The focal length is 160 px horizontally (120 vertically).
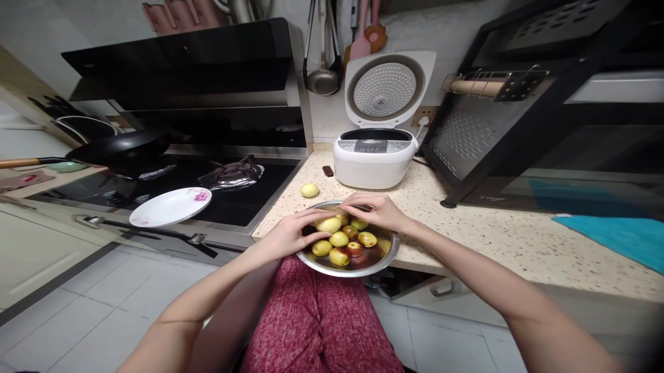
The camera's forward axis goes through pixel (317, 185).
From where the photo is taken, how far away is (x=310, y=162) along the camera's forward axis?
27.52 inches

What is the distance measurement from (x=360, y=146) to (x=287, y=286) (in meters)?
0.53

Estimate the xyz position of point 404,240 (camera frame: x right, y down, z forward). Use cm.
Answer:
(18.4, 15.6, 34.6)

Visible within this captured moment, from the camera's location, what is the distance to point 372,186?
0.50m

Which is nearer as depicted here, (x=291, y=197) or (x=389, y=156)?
(x=389, y=156)

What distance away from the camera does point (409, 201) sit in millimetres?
452

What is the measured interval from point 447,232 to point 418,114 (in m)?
0.54

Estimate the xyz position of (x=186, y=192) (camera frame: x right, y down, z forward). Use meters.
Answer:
(-0.420, 0.029, 0.520)

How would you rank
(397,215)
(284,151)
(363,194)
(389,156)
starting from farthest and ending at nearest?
(284,151) > (389,156) > (363,194) > (397,215)

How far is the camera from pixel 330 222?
0.31 meters

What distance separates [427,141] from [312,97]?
497 mm

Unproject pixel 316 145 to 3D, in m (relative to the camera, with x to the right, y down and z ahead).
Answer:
(-0.004, -0.252, 0.783)

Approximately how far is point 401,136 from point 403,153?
173 millimetres

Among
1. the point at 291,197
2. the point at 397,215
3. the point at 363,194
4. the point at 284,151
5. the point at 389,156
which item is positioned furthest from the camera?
the point at 284,151

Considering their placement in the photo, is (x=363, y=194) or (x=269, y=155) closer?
(x=363, y=194)

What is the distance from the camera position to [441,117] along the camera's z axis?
559mm

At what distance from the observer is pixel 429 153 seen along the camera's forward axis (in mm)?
619

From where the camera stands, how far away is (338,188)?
1.710 feet

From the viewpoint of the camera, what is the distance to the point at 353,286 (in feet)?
1.47

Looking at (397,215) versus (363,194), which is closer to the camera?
(397,215)

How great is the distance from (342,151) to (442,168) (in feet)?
1.10

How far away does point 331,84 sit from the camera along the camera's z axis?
0.54 metres

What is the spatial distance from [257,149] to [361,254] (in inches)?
34.41
